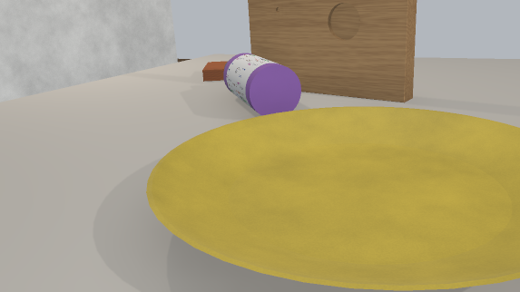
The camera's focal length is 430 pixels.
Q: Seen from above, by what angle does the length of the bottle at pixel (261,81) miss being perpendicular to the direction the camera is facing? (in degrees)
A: About 73°.
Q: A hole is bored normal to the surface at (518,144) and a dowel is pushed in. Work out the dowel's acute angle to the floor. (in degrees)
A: About 63°.
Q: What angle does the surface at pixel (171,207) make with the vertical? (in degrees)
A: About 61°.
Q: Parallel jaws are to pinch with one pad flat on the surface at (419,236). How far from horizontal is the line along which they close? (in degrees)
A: About 90°.
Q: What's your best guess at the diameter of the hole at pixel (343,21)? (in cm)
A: About 4 cm.
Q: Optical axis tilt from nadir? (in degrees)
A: About 71°.
